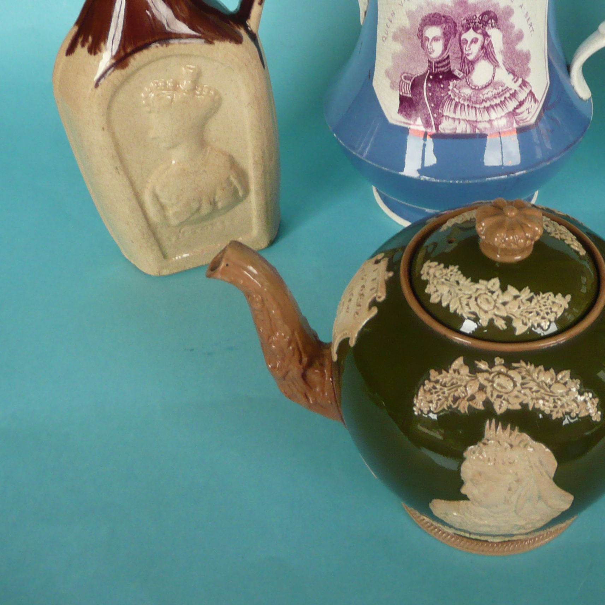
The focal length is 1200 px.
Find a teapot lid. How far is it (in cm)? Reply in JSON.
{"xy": [504, 272], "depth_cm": 51.3}
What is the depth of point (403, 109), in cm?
69.8
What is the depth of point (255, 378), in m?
0.67
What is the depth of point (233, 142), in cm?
70.4
